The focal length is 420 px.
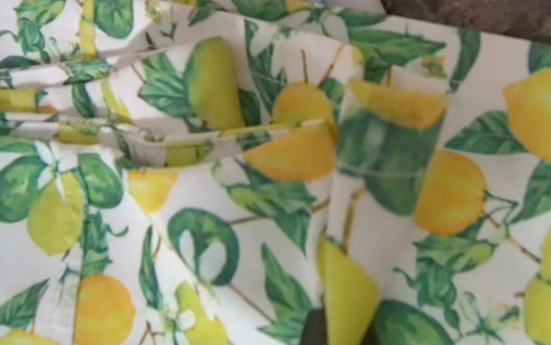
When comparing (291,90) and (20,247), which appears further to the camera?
(20,247)

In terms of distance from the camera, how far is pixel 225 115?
0.12 meters

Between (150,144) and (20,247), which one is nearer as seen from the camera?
(150,144)

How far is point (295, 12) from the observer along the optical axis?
0.11 meters

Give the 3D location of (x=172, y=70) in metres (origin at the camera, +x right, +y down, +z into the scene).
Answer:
(-0.027, -0.026, 0.116)

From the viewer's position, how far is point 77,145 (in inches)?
5.52

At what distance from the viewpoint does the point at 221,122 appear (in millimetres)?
116

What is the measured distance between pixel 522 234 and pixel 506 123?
26 mm

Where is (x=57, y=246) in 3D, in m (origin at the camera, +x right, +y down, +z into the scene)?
(-0.067, 0.020, 0.150)

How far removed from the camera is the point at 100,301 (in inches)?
5.80

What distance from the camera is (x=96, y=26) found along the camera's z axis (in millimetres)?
137

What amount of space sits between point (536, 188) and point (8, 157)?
6.16 inches

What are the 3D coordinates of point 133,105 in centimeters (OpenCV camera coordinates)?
(-4.1, -1.9, 13.0)

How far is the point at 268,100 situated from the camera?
0.12 meters

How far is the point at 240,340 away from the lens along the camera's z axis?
123 millimetres

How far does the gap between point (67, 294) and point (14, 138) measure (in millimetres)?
49

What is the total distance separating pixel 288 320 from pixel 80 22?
10.7 cm

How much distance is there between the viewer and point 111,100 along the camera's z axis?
0.14m

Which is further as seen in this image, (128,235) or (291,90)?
(128,235)

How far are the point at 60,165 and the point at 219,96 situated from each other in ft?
0.20
